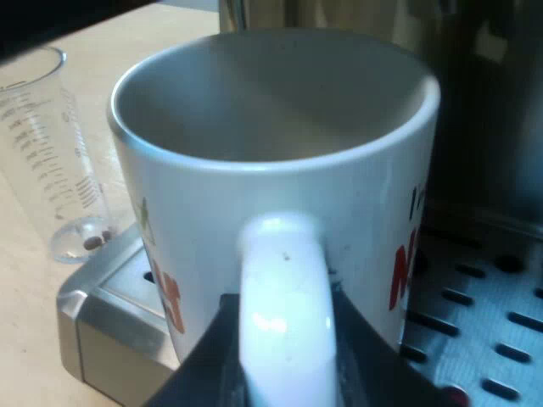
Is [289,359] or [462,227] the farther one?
[462,227]

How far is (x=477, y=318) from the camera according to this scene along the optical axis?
0.19 m

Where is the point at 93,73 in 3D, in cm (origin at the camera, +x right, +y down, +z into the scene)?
(-17.9, -13.5, 50.5)

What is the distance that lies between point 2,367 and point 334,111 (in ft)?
0.67

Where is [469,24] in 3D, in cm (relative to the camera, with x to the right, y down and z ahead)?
(6.8, -6.7, 18.7)

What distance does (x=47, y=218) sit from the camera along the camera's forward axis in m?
0.29

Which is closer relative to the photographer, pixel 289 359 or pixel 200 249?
pixel 289 359

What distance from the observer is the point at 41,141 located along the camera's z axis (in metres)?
0.26

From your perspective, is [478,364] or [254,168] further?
[478,364]

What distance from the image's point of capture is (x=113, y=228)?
0.31m

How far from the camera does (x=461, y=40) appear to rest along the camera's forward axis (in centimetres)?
19.2

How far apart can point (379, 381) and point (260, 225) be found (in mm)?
47

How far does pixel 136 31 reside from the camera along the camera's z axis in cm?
58.2

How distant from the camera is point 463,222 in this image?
0.23m

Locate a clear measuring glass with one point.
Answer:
(51, 144)

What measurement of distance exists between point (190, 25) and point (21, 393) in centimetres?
45.1

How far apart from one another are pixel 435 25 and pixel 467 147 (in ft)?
0.17

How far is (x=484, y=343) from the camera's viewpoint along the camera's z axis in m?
0.18
